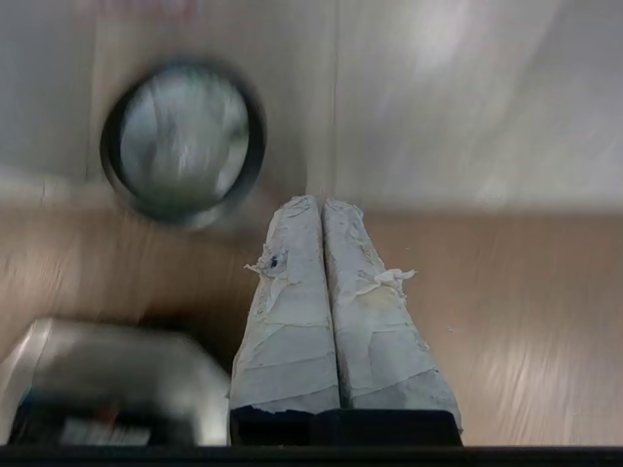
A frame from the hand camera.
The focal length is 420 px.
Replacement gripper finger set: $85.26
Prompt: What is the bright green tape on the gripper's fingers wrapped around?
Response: The tape is whitish, not green; it's wrapped around both fingers.

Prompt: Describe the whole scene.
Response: Two gripper fingers wrapped in whitish tape point forward over a brown, wood-like surface, with a pale grey area beyond it. To the left are a blurry round object with a dark rim and a silvery object with a dark middle. Much of the view is blurred.

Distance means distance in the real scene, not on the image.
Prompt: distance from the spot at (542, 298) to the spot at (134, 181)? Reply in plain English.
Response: Somewhere around 71.4 centimeters.

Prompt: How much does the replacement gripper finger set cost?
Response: The replacement gripper finger set costs $85.26.

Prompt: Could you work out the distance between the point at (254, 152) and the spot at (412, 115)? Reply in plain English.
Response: Looks like 42.9 centimeters.

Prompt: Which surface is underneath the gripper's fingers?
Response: The gripper's fingers are above a brown, wood-like surface.

